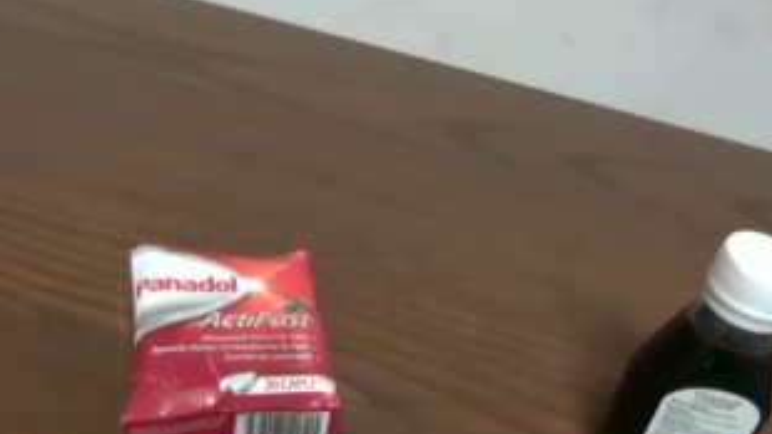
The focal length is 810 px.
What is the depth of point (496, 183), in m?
0.485
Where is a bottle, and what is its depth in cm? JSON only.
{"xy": [693, 402], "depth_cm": 27.7}
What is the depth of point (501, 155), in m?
0.516
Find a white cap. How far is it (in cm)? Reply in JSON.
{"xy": [760, 275], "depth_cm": 25.5}
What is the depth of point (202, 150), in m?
0.450
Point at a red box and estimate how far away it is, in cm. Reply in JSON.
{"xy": [232, 402], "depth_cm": 26.5}
